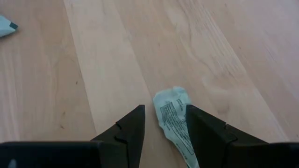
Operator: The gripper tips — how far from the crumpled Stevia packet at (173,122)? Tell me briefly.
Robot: The crumpled Stevia packet at (173,122) is located 13 millimetres from the end effector's fingertips.
